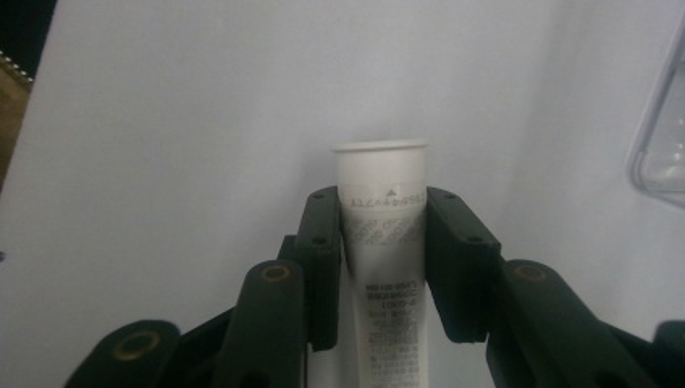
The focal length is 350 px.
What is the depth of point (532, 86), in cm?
11.8
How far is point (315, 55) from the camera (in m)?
0.112
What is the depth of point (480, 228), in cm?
7.4
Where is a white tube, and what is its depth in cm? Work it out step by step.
Location: (382, 165)
Edge pixels: (347, 264), (421, 264)
Span in pixels = 421 - 347 = 74 px
Physical span ≈ 1.8 cm
Depth = focal length · physical span / span in pixels = 350 · 1.8 / 74 = 8.5 cm
